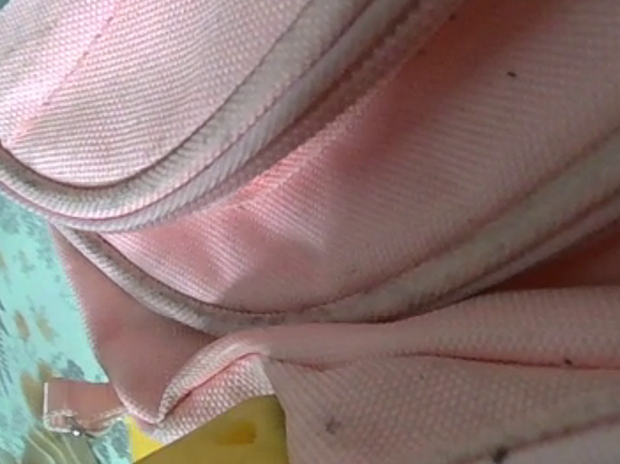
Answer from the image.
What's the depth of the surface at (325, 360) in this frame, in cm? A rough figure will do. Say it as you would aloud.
nine centimetres
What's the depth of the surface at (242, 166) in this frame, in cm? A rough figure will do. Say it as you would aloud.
nine centimetres
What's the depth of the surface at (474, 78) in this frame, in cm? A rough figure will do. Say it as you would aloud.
eight centimetres
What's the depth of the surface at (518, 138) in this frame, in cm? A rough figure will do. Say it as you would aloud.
eight centimetres
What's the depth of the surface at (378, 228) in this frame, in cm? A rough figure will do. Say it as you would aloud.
nine centimetres
